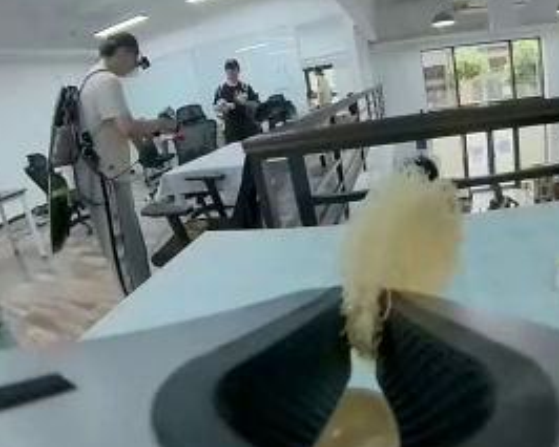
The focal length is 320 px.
At what distance from the camera does point [93, 313] appear?
=> roughly 229 cm
At what distance from the camera does point [192, 59] appear?
=> roughly 524 cm
At what distance from the camera does point [202, 150] appear?
=> roughly 317 cm
At what distance from the camera does point [431, 66] appear?
=> roughly 522 cm
At what distance from the camera does point [555, 64] appear?
=> roughly 394 cm
